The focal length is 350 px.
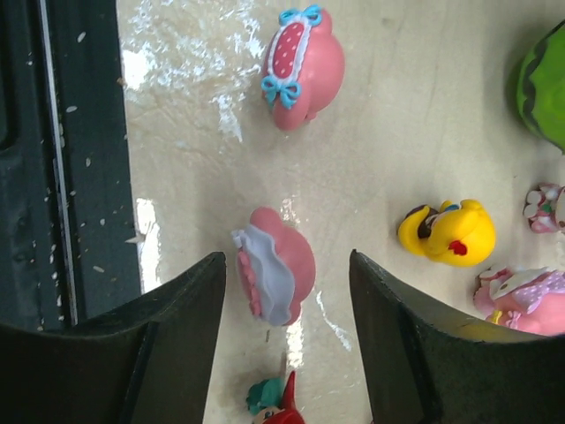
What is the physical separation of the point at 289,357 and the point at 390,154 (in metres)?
0.142

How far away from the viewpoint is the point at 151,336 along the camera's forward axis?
0.071m

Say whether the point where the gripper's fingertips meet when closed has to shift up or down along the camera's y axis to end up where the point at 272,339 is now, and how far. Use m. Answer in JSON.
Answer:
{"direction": "down", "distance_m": 0.057}

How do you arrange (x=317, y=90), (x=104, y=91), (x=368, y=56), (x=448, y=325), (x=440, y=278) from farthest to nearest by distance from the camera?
(x=440, y=278) > (x=368, y=56) > (x=104, y=91) > (x=317, y=90) > (x=448, y=325)

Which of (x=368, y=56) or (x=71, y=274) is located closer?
(x=71, y=274)

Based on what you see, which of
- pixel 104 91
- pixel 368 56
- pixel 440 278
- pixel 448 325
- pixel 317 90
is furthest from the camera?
pixel 440 278

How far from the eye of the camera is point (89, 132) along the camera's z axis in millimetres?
187

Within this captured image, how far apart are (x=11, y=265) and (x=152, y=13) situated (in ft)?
0.500

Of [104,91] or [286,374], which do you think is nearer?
[104,91]

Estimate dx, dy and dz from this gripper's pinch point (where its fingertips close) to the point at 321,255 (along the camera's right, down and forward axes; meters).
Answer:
(0.021, 0.006, 0.066)

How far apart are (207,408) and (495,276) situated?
20.2cm

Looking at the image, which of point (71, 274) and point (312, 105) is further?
point (71, 274)

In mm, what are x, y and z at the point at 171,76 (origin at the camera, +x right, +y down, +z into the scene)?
(-65, -78, 190)

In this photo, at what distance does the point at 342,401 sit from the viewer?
0.226 m

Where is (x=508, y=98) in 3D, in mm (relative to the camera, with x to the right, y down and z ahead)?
(148, -80, 232)

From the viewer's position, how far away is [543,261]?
0.248 m

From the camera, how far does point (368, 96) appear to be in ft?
0.699

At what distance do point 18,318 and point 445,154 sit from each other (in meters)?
0.266

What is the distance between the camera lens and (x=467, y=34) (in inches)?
8.76

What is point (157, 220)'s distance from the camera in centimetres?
19.5

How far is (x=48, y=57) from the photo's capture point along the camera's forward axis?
184 millimetres

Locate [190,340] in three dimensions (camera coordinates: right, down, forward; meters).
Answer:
(-0.028, 0.035, 0.097)

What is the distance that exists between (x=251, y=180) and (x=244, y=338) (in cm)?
9.5

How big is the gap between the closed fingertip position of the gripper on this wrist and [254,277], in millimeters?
16

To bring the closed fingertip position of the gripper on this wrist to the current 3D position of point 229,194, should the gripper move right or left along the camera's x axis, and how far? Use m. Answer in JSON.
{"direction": "left", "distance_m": 0.033}

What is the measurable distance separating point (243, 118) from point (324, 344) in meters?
0.147

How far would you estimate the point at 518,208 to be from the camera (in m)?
0.240
